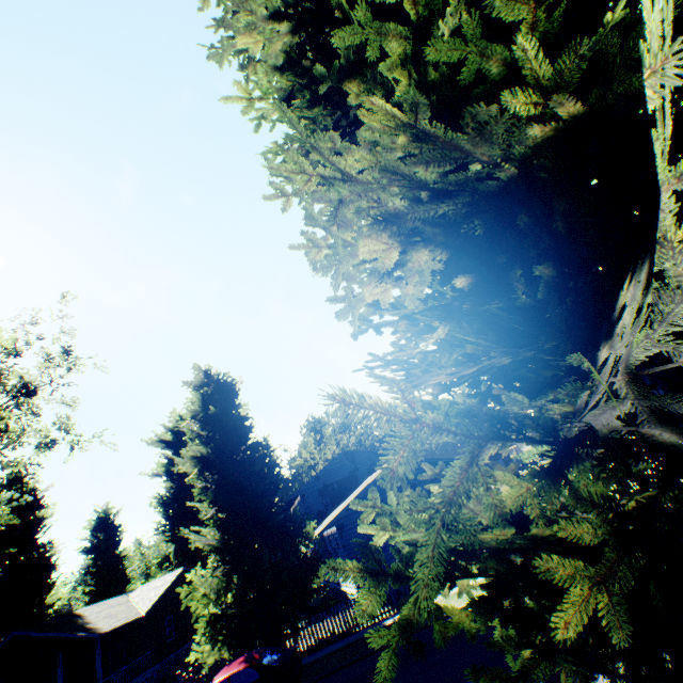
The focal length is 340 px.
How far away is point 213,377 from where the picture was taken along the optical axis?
21.7 metres

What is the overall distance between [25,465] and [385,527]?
13.9m

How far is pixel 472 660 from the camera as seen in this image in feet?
30.3

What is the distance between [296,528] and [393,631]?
1616 centimetres

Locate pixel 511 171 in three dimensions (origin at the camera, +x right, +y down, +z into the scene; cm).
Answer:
(134, -134, 270)

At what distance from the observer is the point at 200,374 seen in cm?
2228

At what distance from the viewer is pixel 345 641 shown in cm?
1495

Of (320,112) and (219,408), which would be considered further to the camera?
(219,408)

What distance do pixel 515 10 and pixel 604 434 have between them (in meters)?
2.90

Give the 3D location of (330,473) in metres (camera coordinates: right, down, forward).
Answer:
(-1.04, 12.28, 31.81)

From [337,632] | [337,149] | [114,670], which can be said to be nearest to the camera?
[337,149]

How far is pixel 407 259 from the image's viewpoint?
423 centimetres

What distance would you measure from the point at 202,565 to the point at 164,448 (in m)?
14.8

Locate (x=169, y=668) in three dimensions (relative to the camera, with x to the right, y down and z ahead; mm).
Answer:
(-13248, 25143, 26250)

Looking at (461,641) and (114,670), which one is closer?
(461,641)

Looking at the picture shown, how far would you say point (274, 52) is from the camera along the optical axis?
187 inches

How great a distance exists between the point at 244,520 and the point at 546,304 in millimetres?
17722

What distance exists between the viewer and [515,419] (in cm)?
196

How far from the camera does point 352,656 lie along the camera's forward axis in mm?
12906

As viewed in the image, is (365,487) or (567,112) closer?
(567,112)

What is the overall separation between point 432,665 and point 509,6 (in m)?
14.0

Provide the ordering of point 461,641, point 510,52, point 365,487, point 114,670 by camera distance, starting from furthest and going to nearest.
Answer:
point 114,670 > point 365,487 > point 461,641 > point 510,52

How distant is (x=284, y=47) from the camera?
4.75 meters
